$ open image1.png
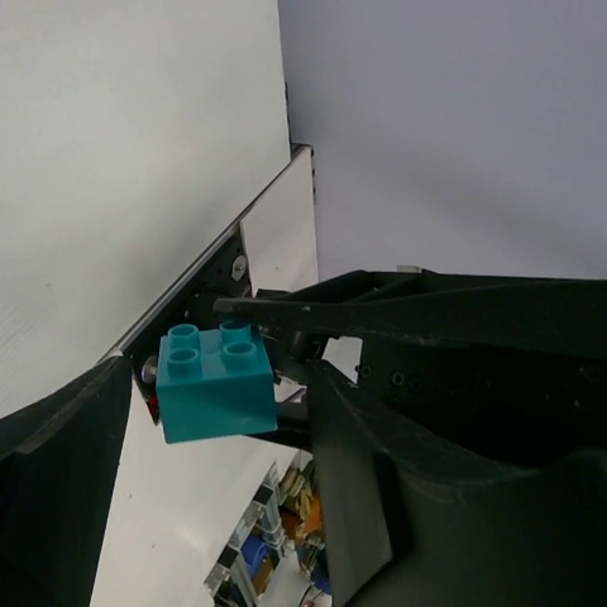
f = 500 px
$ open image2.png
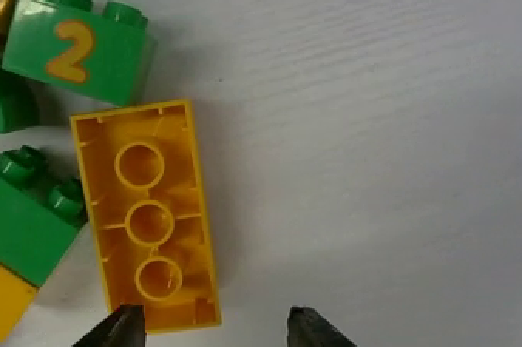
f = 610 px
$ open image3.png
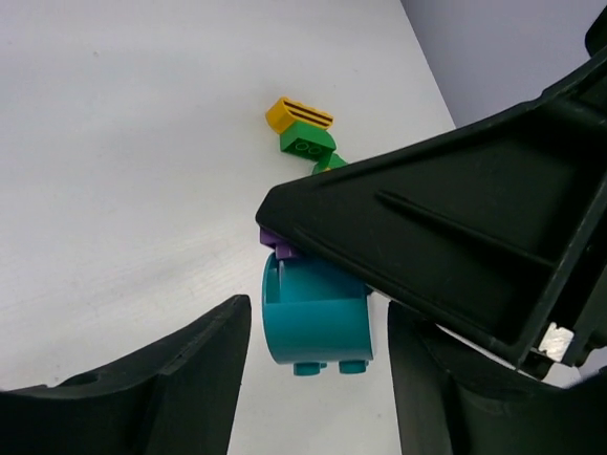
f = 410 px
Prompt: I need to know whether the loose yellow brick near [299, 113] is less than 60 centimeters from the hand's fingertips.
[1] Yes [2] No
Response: [1] Yes

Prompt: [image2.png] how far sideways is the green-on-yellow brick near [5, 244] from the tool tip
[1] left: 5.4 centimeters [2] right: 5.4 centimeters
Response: [1] left: 5.4 centimeters

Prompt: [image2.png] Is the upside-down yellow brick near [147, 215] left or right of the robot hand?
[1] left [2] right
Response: [1] left

